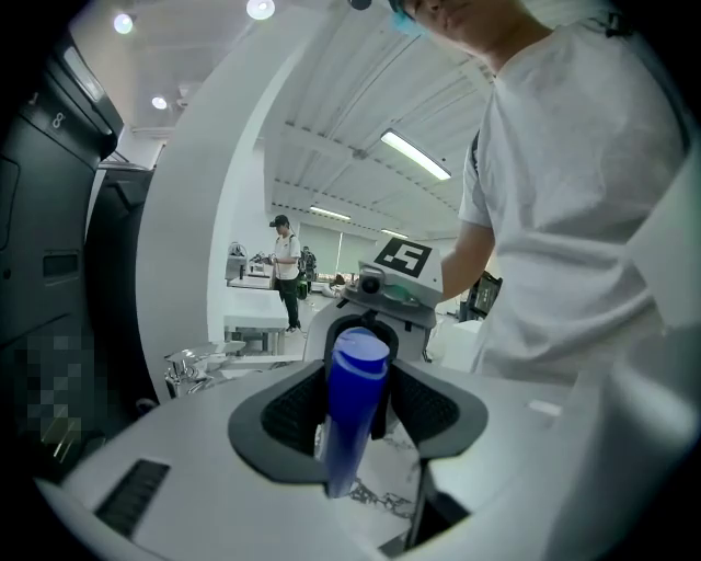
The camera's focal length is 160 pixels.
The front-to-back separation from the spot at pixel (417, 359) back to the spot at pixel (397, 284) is four centimetres.
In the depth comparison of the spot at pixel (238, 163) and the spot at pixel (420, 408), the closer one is the spot at pixel (420, 408).
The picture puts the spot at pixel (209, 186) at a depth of thirty-three centimetres.
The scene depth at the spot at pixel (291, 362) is thirty-nine centimetres.
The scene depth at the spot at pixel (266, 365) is thirty-five centimetres.
